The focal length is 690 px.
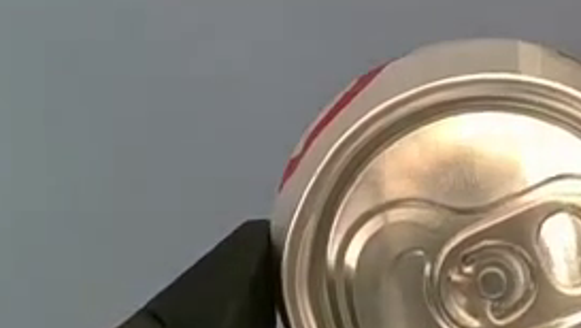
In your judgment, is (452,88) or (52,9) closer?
(452,88)

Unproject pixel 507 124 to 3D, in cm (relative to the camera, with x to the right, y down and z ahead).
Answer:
(2.9, -0.5, 8.9)

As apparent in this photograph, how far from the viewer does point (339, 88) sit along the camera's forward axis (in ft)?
0.793

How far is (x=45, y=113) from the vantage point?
26.5cm

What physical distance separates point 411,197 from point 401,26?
155 mm

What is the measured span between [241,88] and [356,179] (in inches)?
6.31

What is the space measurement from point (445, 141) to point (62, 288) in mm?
205

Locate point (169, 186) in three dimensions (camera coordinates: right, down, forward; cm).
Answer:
(-4.1, 0.8, 25.6)

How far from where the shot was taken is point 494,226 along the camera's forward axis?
0.297 ft

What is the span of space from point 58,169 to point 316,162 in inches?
7.44

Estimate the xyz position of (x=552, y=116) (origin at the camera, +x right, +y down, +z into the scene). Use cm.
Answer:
(3.5, -0.6, 8.8)

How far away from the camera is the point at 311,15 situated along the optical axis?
24.4 cm

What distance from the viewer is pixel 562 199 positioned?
88mm

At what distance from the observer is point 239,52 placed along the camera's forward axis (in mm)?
250

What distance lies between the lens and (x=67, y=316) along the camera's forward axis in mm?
263

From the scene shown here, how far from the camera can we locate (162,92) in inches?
10.08

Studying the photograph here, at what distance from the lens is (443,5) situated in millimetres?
234

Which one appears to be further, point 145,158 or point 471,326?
point 145,158

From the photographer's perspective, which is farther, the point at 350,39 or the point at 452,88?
the point at 350,39

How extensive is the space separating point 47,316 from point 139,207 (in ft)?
0.166
